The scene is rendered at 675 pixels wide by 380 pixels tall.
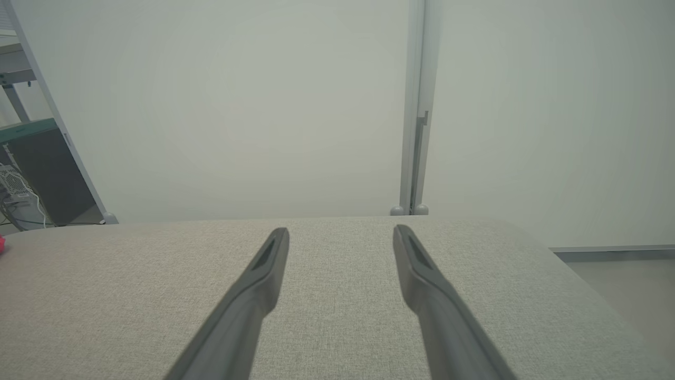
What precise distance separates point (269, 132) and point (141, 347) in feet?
1.745

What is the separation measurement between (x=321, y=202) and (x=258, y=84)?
1.166 ft

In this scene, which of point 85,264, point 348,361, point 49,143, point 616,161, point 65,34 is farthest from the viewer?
point 49,143

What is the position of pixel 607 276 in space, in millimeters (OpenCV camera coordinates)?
(904, 294, 826)

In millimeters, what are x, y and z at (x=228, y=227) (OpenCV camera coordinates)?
(-189, 69, 457)

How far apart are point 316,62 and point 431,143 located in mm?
358

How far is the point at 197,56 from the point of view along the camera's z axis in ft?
1.988

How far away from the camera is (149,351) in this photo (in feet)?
0.780

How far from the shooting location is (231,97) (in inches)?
25.41

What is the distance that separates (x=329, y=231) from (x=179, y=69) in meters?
0.550

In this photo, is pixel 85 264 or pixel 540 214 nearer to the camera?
pixel 85 264

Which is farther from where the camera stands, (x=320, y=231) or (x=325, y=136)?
(x=325, y=136)

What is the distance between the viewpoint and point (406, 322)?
261 millimetres

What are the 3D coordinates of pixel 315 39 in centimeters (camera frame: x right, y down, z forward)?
(-4.7, -34.0, 58.9)

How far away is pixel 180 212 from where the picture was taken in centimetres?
79.5

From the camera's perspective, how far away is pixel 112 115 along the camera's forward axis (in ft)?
2.192

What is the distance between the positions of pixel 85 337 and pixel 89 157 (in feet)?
2.279

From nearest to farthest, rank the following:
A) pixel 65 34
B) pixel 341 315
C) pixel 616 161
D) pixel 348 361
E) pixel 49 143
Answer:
pixel 348 361 < pixel 341 315 < pixel 65 34 < pixel 616 161 < pixel 49 143

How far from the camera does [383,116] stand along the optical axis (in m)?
0.660

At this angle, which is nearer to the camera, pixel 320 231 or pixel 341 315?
pixel 341 315

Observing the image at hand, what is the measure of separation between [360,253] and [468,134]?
0.497 meters

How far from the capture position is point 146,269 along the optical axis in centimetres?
34.7

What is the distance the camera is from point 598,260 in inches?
34.62
